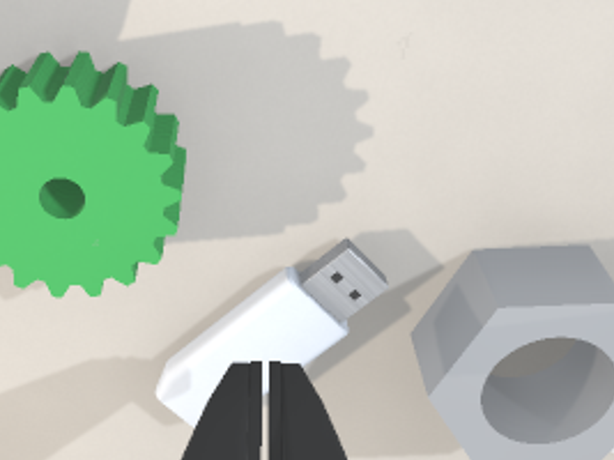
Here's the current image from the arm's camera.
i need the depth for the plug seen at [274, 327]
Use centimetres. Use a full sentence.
The estimated depth of the plug seen at [274, 327] from the camera is 17.5 cm.
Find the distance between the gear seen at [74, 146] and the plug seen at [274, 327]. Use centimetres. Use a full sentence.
Measured in 3D, the distance from the gear seen at [74, 146] to the plug seen at [274, 327] is 5.4 cm.
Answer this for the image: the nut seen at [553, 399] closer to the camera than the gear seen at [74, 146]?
No
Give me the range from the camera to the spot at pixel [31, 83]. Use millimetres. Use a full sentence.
The spot at pixel [31, 83] is at a depth of 139 mm.
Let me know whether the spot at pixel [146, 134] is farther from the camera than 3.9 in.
Yes
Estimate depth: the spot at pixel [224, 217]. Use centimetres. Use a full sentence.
In this image, the depth of the spot at pixel [224, 217] is roughly 17.1 cm.
